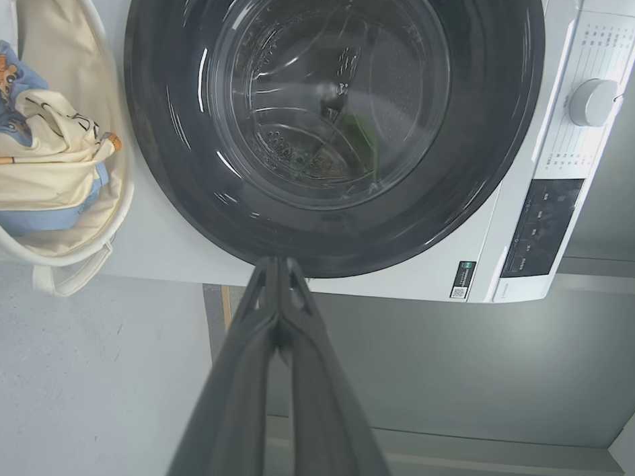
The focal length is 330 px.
How much distance separates the camera from the point at x=135, y=204 (millimetres)?
Answer:
505
How far back from the lens is the point at x=513, y=30 (millimetres)?
Answer:
368
For the point at x=159, y=33 and the point at x=181, y=321, which is farther from the camera?
Answer:
point at x=181, y=321
Which lies at the greater depth: the point at x=203, y=169 or the point at x=194, y=308?
Answer:
point at x=194, y=308
Compute the depth of the point at x=52, y=319 in camera coordinates. [millimetres]
Answer:
558
